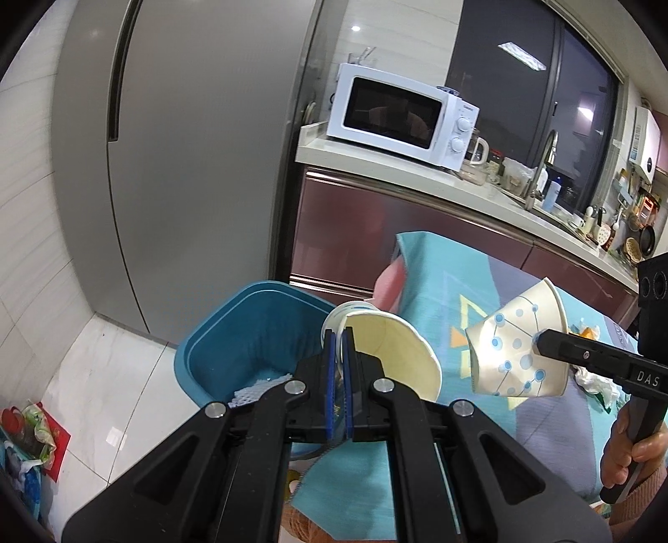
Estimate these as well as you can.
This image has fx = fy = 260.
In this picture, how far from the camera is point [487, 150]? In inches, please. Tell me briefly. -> The z-distance from the camera to point [487, 150] is 35.6 inches.
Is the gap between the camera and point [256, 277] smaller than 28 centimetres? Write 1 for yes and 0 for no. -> 0
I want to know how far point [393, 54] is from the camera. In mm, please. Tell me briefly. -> From the viewpoint of this photo, point [393, 54] is 783 millimetres away.
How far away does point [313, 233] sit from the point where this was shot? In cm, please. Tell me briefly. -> The distance between the lens and point [313, 233] is 67.7 centimetres.
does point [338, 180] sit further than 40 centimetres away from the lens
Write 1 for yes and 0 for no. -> 1
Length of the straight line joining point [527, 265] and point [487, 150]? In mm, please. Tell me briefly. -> As the crow flies, point [527, 265] to point [487, 150] is 559 millimetres.
